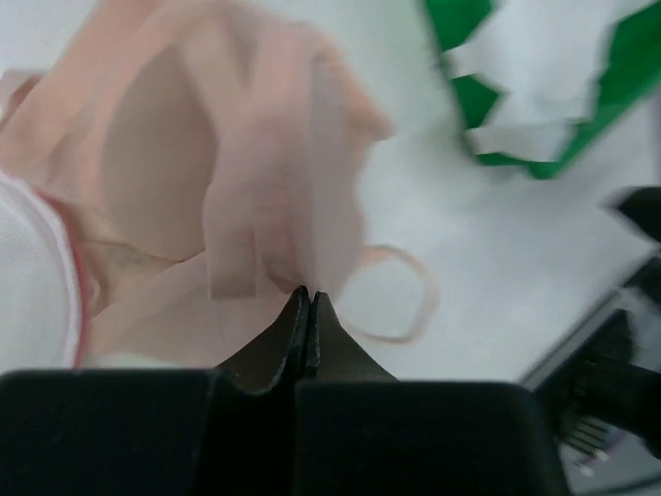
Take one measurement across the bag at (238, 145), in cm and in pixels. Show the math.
Real size ≈ 18.5 cm
Endpoints: (68, 223), (361, 89)
Size in the image = sqrt((361 - 68)^2 + (223 - 89)^2) = 322 px
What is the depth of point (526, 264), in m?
0.371
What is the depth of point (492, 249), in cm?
34.6
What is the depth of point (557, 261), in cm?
39.6
